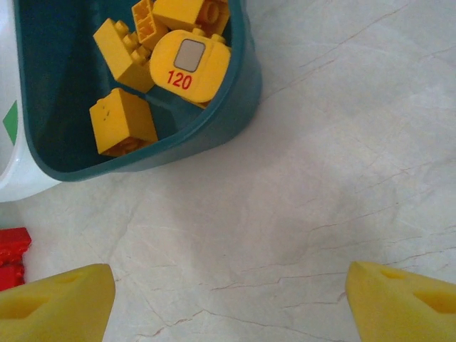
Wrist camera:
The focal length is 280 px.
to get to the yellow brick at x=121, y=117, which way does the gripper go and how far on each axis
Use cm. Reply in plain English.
7.4 cm to the left, 2.1 cm up and 12.3 cm forward in the hand's frame.

